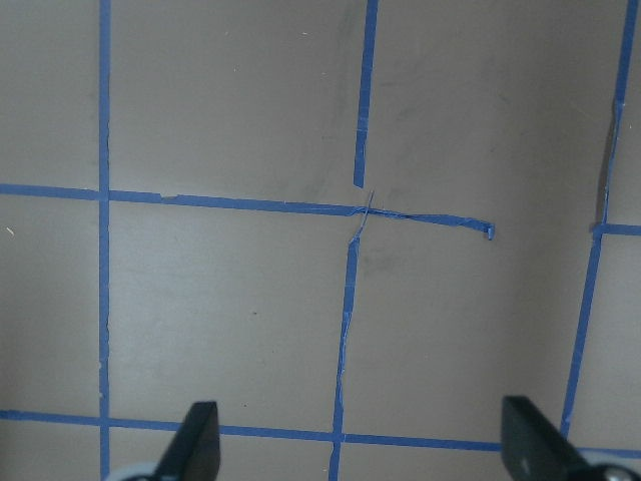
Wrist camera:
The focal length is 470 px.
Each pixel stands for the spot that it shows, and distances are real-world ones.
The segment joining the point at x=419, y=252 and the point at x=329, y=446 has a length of 22.6cm.
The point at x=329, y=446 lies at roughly 48.9cm from the camera.
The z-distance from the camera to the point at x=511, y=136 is 43.7cm.
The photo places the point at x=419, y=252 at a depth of 45.5cm.
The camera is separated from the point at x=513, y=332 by 46.7cm.
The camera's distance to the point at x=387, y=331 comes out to 46.8cm.
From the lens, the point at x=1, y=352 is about 47.5cm away.
